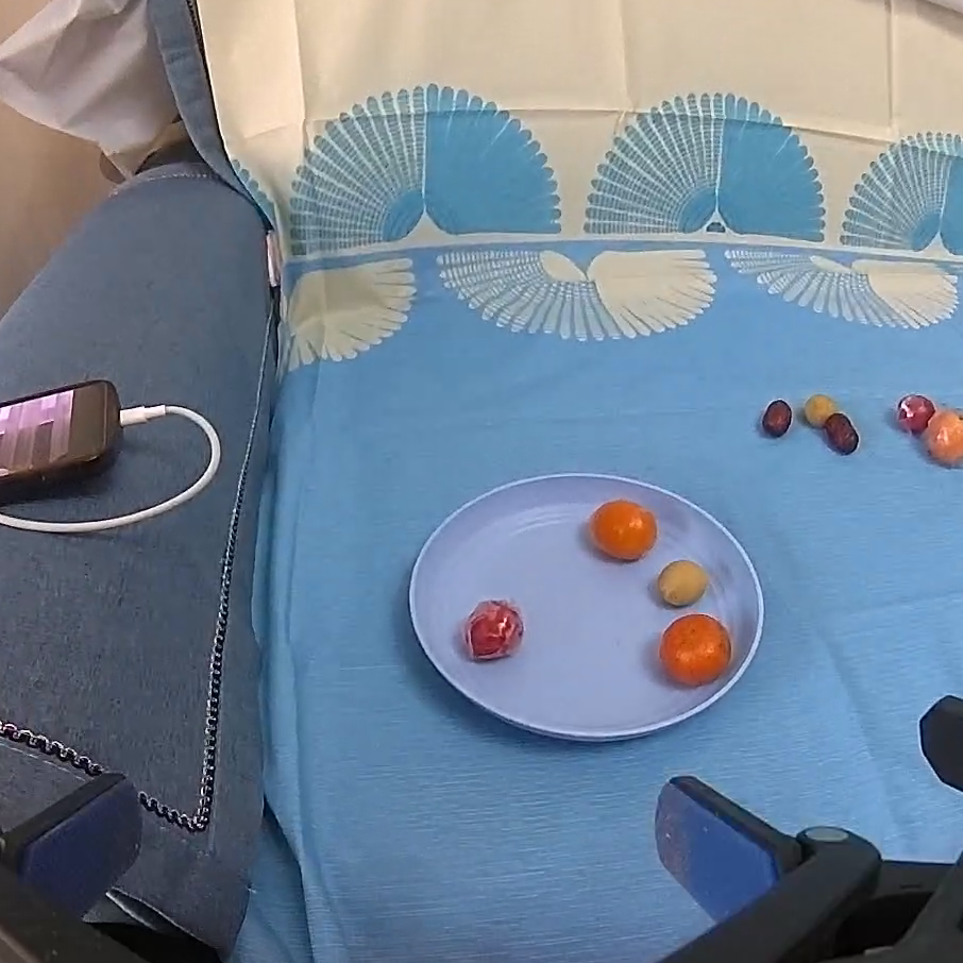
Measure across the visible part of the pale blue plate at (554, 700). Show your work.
Physical size: about 20.1 cm
Edges: (409, 607), (763, 607)
Size in the image = 763 - 409 = 354 px
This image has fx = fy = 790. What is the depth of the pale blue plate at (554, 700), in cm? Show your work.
Depth = focal length * physical size / size in the image = 790 * 20.1 / 354 = 44.9 cm
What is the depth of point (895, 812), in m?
0.334
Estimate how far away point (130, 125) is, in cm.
67.6
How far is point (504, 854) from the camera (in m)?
0.356
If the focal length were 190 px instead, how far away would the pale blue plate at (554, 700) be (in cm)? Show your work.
Depth = focal length * physical size / size in the image = 190 * 20.1 / 354 = 10.8 cm
